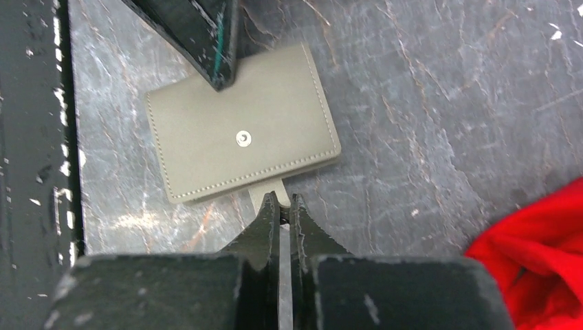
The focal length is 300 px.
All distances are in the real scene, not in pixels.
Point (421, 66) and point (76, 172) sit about 9.5 inches from each other.
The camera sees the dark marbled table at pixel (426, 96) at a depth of 8.0 inches.
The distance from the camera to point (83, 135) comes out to 7.6 inches.
